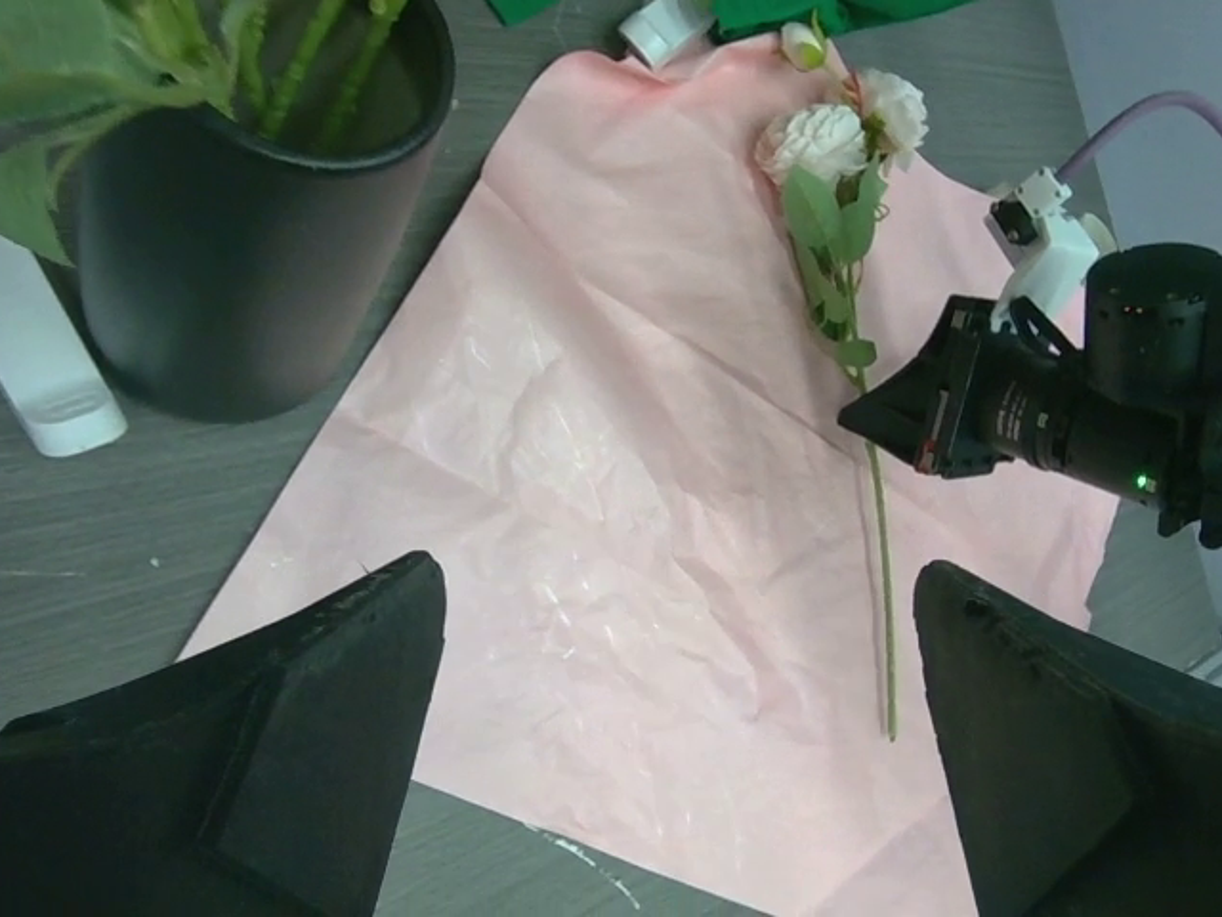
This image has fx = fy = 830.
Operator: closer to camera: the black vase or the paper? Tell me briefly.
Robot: the black vase
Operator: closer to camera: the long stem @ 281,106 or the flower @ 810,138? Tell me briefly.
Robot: the long stem
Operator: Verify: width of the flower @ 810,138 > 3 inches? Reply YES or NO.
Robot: NO
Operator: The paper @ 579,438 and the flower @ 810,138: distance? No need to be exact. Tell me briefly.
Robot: Estimated: 10 inches.
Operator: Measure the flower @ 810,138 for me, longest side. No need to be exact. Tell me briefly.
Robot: Approximately 3 inches.
